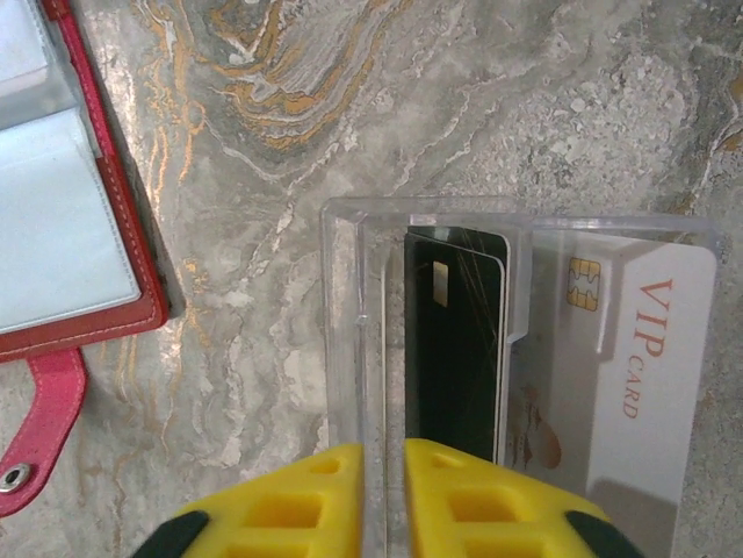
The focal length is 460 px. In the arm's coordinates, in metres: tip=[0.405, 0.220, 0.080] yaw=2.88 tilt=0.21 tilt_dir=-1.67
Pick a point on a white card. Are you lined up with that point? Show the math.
White card: pixel (633, 372)
Spot straight below the gripper: (382, 340)
Offset right in the picture ≈ 0.053 m
Offset up in the picture ≈ 0.014 m, ignoring height (the point only appears below the landing spot because of the viewpoint)
Picture right, in the arm's axes = (cos(yaw), sin(yaw)) = (cos(2.88), sin(2.88)) = (-0.966, 0.259)
Picture up, in the arm's axes = (-sin(yaw), cos(yaw)) = (-0.259, -0.966)
Move = offset right × picture right + offset up × picture up = 0.053 × (-0.966, 0.259) + 0.014 × (-0.259, -0.966) = (-0.055, 0.000) m
New position = tip + move = (0.405, 0.220) + (-0.055, 0.000) = (0.350, 0.220) m
Distance to move = √((-0.055)² + 0.000²) = 0.055 m
Lined up (within 0.02 m)? 0.055 ≥ 0.02, so no
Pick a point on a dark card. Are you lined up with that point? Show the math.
Dark card: pixel (453, 349)
Spot straight below the gripper: (382, 340)
Offset right in the picture ≈ 0.019 m
Offset up in the picture ≈ 0.011 m
Picture right, in the arm's axes = (cos(yaw), sin(yaw)) = (cos(2.88), sin(2.88)) = (-0.966, 0.259)
Picture up, in the arm's axes = (-sin(yaw), cos(yaw)) = (-0.259, -0.966)
Move = offset right × picture right + offset up × picture up = 0.019 × (-0.966, 0.259) + 0.011 × (-0.259, -0.966) = (-0.021, -0.006) m
New position = tip + move = (0.405, 0.220) + (-0.021, -0.006) = (0.384, 0.214) m
Distance to move = √((-0.021)² + (-0.006)²) = 0.022 m
Lined up (within 0.02 m)? 0.022 ≥ 0.02, so no
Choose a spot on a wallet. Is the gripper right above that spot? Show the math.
Wallet: pixel (58, 209)
Spot straight below the gripper: (382, 340)
Offset right in the picture ≈ -0.105 m
Offset up in the picture ≈ 0.047 m
Picture right, in the arm's axes = (cos(yaw), sin(yaw)) = (cos(2.88), sin(2.88)) = (-0.966, 0.259)
Picture up, in the arm's axes = (-sin(yaw), cos(yaw)) = (-0.259, -0.966)
Move = offset right × picture right + offset up × picture up = -0.105 × (-0.966, 0.259) + 0.047 × (-0.259, -0.966) = (0.089, -0.073) m
New position = tip + move = (0.405, 0.220) + (0.089, -0.073) = (0.494, 0.147) m
Distance to move = √(0.089² + (-0.073)²) = 0.115 m
Lined up (within 0.02 m)? 0.115 ≥ 0.02, so no
